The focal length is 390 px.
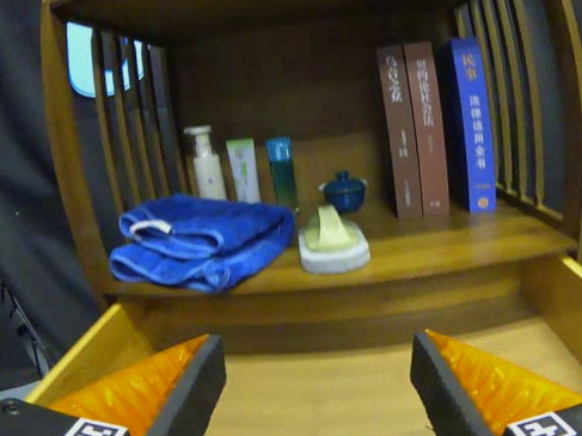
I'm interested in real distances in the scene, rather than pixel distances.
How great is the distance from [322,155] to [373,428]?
51.3 centimetres

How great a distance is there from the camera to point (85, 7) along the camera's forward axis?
340mm

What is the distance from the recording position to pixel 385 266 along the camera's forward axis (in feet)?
1.274

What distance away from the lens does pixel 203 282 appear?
38.4 cm

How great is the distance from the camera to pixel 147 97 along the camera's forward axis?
57.8cm

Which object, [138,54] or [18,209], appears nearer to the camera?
[138,54]

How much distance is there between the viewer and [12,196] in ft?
3.506

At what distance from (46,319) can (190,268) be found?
47.69 inches

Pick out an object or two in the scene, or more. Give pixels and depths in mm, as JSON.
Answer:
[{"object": "desk", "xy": [453, 243], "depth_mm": 412}, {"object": "folded blue towel", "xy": [200, 243], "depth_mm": 415}, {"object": "sponge", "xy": [334, 243], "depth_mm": 395}, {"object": "bottles", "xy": [242, 167], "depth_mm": 607}]

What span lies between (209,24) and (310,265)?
45.0 centimetres

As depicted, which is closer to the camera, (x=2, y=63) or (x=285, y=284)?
(x=285, y=284)

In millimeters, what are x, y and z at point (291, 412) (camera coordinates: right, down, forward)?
(-3, 218, 337)

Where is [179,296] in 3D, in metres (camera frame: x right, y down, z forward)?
(-0.116, 0.095, 0.389)

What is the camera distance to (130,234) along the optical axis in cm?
43.7

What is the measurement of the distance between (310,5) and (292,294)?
0.460 meters

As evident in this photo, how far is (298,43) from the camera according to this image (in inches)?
24.49

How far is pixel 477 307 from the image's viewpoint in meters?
0.445

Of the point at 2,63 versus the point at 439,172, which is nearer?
the point at 439,172
